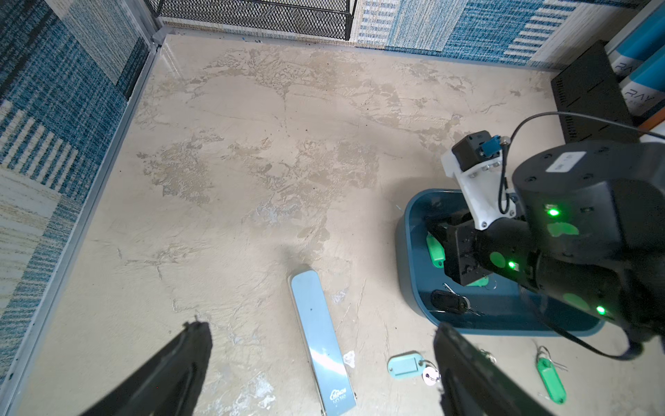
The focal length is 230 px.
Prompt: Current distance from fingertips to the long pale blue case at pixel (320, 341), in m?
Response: about 0.17 metres

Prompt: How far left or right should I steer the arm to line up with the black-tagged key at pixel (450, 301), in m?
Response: 0.18 metres right

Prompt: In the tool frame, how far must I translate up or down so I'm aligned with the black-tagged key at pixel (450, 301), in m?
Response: 0.17 metres down

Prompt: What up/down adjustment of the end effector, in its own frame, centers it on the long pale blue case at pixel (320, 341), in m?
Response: 0.15 metres down

